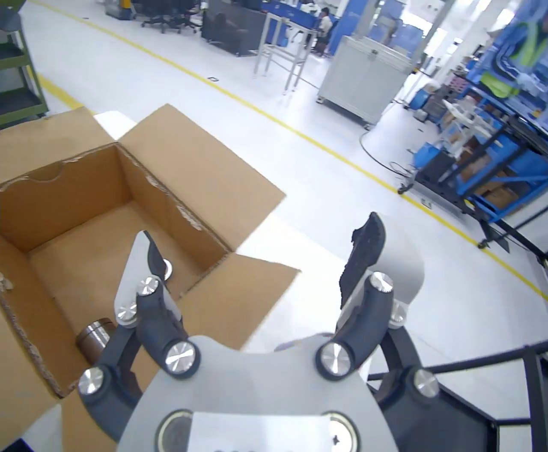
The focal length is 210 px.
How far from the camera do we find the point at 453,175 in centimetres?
201.1

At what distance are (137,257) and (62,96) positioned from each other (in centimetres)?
248.6

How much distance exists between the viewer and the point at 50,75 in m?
1.713

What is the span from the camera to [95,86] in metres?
1.798

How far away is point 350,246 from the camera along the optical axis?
145.9cm

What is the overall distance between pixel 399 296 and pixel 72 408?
11.19 inches

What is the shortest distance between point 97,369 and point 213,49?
4.488 meters

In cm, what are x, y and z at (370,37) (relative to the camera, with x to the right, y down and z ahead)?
(140.3, -246.7, 253.7)

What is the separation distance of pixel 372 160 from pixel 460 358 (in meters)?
2.021

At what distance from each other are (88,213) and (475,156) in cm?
287.5

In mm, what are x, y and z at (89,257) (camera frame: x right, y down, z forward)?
(-337, 72, 379)

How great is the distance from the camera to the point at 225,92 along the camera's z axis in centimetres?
241.6

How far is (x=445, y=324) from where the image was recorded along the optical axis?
1.245 m

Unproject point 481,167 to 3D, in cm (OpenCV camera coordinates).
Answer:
(236.7, -58.0, 203.7)

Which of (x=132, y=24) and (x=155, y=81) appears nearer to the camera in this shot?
(x=155, y=81)

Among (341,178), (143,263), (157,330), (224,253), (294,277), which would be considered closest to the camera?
(157,330)

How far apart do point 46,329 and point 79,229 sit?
0.225 m

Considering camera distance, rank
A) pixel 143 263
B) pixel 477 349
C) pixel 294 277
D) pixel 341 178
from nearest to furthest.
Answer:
pixel 143 263, pixel 294 277, pixel 477 349, pixel 341 178

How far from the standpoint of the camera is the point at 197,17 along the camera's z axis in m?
3.789

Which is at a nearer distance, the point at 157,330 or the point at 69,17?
the point at 157,330

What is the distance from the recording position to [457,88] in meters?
3.540

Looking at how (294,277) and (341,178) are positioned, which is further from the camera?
(341,178)

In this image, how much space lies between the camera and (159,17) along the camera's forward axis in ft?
10.631
